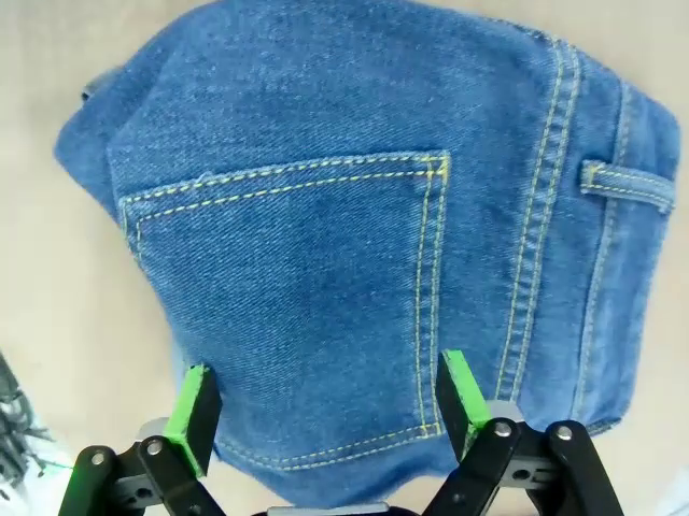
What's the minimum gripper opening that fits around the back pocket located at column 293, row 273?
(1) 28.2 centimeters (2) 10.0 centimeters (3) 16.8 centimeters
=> 2
